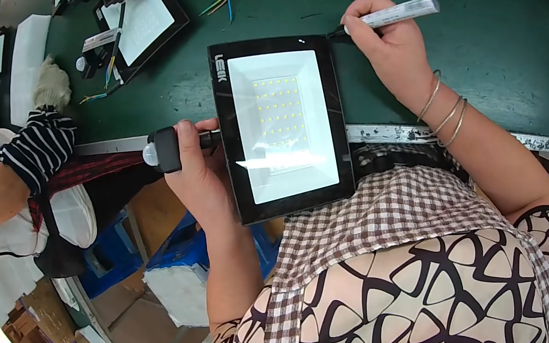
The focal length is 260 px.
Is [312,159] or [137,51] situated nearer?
[312,159]

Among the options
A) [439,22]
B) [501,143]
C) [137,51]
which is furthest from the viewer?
[137,51]

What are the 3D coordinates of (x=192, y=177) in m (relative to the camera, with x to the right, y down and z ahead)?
(-0.077, 0.005, 0.237)

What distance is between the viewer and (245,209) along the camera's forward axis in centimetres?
25.7

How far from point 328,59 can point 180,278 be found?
0.771 metres

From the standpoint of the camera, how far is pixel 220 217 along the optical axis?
0.250 meters

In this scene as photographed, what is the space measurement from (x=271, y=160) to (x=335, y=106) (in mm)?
90

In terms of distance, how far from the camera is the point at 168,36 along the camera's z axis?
0.295 meters

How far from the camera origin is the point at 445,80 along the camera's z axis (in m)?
0.251

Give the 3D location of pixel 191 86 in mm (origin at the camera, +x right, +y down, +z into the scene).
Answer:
(-117, -119, 339)

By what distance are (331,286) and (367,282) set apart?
0.079 ft

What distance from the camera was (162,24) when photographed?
0.297m

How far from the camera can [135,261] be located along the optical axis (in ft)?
4.754

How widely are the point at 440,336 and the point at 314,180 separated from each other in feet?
0.639

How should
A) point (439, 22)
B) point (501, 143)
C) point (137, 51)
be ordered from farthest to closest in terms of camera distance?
1. point (137, 51)
2. point (439, 22)
3. point (501, 143)

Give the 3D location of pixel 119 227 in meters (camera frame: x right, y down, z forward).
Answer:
(-1.027, 0.360, 1.476)

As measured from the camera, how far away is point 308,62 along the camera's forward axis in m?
0.262

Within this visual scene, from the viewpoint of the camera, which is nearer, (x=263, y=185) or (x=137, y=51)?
(x=263, y=185)

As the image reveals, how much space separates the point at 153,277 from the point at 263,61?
0.829m

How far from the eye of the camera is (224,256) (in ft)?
0.885

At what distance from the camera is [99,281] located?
1.241 meters

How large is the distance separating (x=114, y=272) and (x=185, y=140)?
160.9 centimetres
